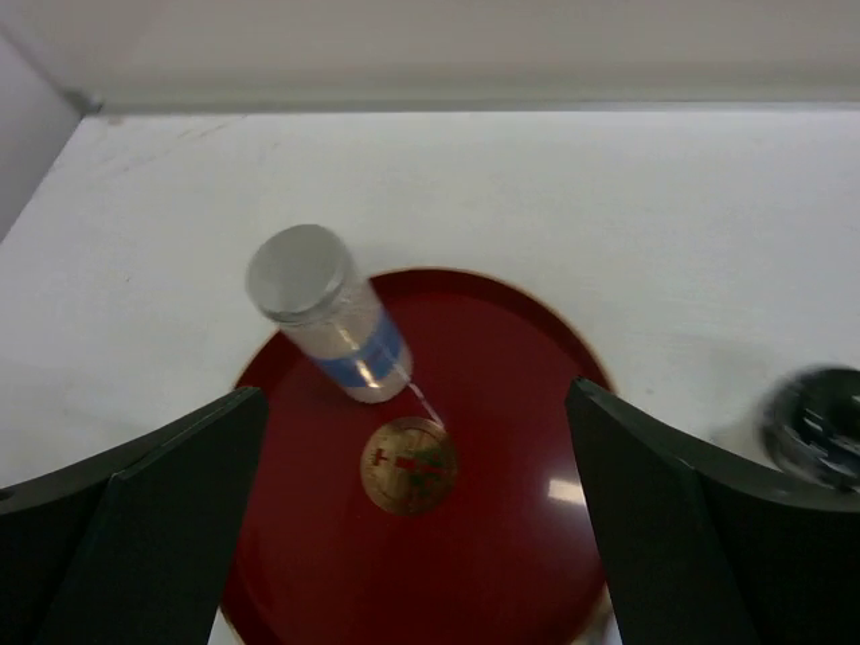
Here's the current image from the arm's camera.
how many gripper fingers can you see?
two
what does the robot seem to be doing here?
picking or placing a small container
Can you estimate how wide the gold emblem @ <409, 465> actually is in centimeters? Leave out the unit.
7.0
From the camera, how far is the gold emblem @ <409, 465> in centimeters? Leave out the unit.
37.4
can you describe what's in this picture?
a small clear container with a grayish lid and a blue band sits on a dark red round tray with a gold emblem, on a white surface between two dark gripper fingers, with a blurry dark object off to the right.
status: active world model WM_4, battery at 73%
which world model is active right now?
the active world model is WM_4.
